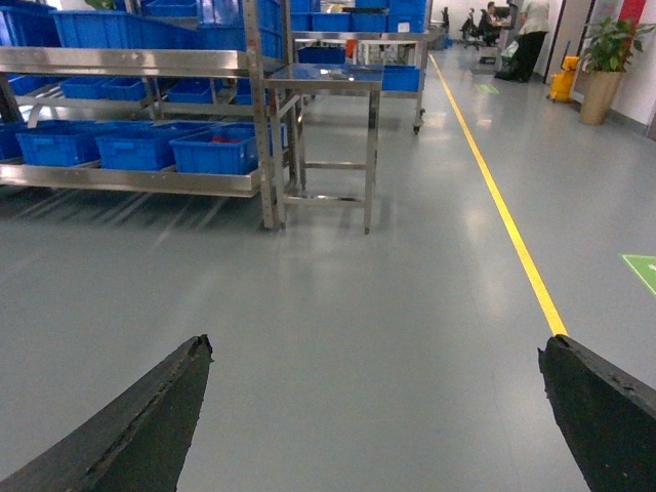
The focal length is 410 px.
What depth would a depth sensor at the camera report for the spot at pixel <187, 168>? Round it. Say it as you would aloud. Answer: Seven feet.
The spot at pixel <593, 423> or the spot at pixel <62, 462>, which one's closer? Answer: The spot at pixel <62, 462>.
Is the spot at pixel <370, 224> out past 20 feet from the camera? True or false? Answer: False.
Would you say the spot at pixel <81, 147> or the spot at pixel <556, 330> is farther from the camera? Answer: The spot at pixel <81, 147>.
how far away is the spot at pixel <593, 423> from the spot at pixel <370, 224>
Round it. Say it as you would aloud. Answer: Seven feet.
